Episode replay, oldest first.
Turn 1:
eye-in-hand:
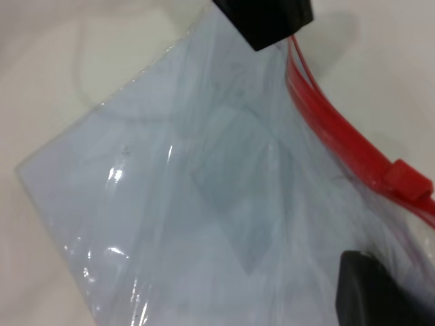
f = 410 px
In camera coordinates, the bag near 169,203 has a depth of 30.6 centimetres.
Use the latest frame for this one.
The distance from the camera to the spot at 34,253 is 32.7 centimetres.
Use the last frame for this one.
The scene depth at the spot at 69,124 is 35.7 centimetres.
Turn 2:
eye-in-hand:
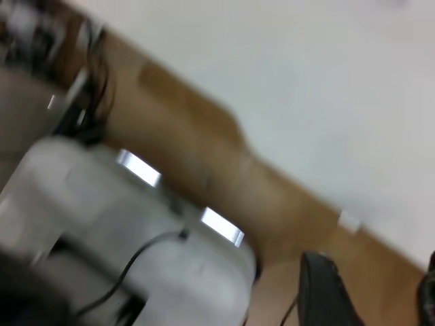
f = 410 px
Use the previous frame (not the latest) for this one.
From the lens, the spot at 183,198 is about 30.4 centimetres away.
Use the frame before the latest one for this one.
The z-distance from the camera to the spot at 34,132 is 36.1 centimetres.
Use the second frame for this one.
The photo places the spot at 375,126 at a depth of 43.5 centimetres.
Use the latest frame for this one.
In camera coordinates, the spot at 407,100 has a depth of 42.9 centimetres.
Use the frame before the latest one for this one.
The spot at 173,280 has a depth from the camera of 29.1 centimetres.
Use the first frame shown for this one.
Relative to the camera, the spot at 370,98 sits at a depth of 31.7 centimetres.
